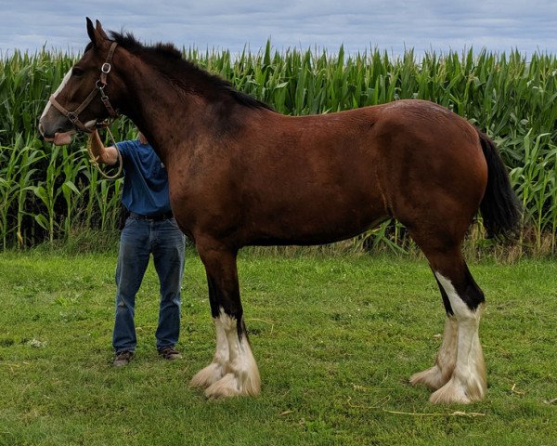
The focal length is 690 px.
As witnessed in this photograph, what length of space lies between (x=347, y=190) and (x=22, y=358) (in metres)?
3.16

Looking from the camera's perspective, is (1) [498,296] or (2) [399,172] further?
(1) [498,296]

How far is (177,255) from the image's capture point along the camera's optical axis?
5.48m

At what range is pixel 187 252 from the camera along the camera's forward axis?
31.3 feet

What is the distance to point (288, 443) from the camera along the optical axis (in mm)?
4082

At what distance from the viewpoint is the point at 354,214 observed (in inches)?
174

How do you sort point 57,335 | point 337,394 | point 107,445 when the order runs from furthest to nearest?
point 57,335 → point 337,394 → point 107,445

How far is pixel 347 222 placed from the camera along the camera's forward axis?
4461mm

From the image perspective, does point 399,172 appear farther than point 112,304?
No

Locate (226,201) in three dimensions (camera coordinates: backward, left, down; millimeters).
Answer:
(-4508, 336, -142)

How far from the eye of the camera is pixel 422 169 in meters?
4.25

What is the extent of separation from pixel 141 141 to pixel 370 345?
2582 millimetres

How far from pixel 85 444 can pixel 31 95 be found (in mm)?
7395

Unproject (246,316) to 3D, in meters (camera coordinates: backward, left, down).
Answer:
(-6.89, 0.32, 0.93)

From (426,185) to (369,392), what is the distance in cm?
158

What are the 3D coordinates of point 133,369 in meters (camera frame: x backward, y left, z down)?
(-5.39, 1.13, 1.14)

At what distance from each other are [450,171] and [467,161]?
13cm

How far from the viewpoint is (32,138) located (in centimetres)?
1002

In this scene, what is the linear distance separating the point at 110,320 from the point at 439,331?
316 cm

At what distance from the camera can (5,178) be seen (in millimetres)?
9930

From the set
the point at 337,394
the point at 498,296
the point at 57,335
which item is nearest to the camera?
the point at 337,394

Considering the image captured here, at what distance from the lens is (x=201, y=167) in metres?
4.56

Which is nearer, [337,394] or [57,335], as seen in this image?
[337,394]
